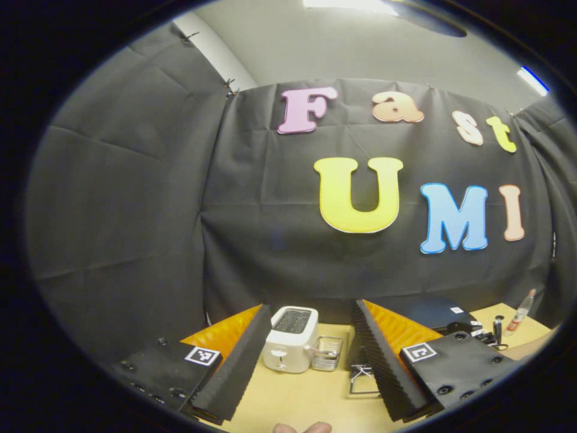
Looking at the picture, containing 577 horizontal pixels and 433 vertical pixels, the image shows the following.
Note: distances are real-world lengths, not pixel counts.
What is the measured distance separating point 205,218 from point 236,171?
0.275m

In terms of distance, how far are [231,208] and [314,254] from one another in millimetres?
401

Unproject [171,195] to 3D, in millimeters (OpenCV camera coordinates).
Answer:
(-447, -91, 632)

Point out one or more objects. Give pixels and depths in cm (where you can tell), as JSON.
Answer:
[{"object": "white toaster", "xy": [290, 340], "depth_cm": 38.4}, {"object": "small wire basket", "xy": [326, 353]}, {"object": "oven", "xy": [433, 311], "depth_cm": 36.4}]

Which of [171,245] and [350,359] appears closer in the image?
[350,359]

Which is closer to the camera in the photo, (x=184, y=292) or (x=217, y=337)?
(x=217, y=337)

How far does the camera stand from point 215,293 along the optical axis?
31.32 inches

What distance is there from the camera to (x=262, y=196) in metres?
0.778

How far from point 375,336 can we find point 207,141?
38.73 inches

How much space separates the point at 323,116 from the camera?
0.764 meters

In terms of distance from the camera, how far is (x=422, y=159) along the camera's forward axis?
2.007 feet

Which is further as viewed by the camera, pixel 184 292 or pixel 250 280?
pixel 250 280

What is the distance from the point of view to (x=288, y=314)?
52.5 cm

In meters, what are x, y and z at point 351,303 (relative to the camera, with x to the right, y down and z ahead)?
(0.243, 0.390, 0.656)

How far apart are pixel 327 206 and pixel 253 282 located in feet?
1.530

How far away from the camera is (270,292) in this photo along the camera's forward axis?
2.421 ft

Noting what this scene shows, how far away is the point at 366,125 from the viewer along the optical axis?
2.309 ft

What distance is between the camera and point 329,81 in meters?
0.777
